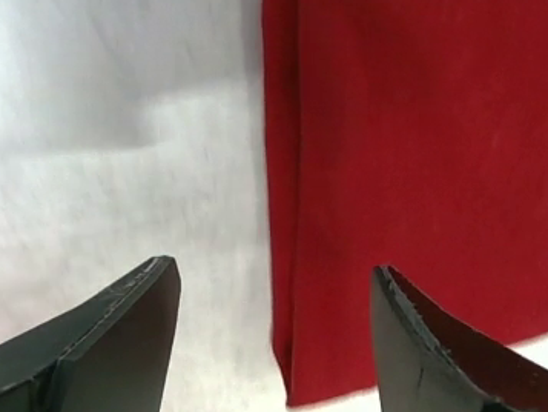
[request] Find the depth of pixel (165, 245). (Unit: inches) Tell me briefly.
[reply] Judging by eye, pixel (165, 245) is 7.9 inches from the camera.
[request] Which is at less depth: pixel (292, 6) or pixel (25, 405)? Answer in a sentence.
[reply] Between pixel (292, 6) and pixel (25, 405), the one that comes first in depth is pixel (25, 405).
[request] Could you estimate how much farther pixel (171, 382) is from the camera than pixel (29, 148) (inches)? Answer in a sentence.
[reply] With pixel (29, 148) set to zero depth, pixel (171, 382) sits at 3.0 inches.
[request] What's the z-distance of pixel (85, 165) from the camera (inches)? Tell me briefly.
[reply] The range from the camera to pixel (85, 165) is 6.9 inches.
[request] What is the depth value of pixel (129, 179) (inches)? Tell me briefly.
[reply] The camera sees pixel (129, 179) at a depth of 7.2 inches.
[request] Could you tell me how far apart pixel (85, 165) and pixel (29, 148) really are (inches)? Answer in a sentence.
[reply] The vector from pixel (85, 165) to pixel (29, 148) has a length of 0.6 inches.
